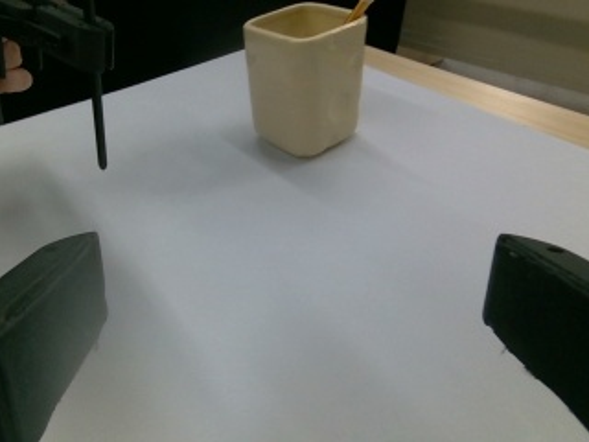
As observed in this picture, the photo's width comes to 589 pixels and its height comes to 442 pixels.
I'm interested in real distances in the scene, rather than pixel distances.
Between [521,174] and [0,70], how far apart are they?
0.38 meters

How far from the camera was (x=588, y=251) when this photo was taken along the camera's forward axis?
0.923ft

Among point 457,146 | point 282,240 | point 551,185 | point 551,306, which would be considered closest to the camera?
point 551,306

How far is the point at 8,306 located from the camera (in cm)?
5.6

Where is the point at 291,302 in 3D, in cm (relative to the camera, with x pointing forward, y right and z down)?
(25.6, -0.2, 5.2)

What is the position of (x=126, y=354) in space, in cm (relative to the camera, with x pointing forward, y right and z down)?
(23.0, -10.1, 8.0)

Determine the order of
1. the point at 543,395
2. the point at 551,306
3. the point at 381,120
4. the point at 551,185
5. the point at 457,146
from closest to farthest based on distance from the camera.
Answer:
the point at 551,306, the point at 543,395, the point at 551,185, the point at 457,146, the point at 381,120

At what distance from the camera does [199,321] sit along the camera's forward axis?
0.25m

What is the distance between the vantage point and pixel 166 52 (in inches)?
33.42

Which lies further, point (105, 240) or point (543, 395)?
point (105, 240)

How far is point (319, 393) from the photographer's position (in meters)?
0.21

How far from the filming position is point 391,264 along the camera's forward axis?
27.8 centimetres

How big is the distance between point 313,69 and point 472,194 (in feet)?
0.52

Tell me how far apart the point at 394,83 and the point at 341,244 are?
274 mm

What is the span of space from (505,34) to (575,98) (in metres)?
0.32

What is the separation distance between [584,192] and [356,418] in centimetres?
25.5

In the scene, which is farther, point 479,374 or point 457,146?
point 457,146

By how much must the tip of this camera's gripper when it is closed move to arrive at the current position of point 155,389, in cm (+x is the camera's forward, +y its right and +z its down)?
(10.2, -7.5, 8.7)

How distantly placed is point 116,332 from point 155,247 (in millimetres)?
74

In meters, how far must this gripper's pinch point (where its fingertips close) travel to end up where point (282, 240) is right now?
0.18

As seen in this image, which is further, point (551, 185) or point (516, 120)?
point (516, 120)

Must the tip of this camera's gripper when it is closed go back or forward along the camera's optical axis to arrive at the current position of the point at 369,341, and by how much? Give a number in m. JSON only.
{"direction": "forward", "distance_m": 0.123}

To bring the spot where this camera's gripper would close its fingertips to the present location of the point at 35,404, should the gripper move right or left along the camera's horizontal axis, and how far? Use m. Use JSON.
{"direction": "left", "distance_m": 0.039}

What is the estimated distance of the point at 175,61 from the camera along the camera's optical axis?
2.862 feet

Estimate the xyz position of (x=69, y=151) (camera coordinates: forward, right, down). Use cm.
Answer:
(40.6, -24.2, -7.4)

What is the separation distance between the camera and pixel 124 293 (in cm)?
26.4

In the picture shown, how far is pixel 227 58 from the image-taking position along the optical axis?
589 millimetres
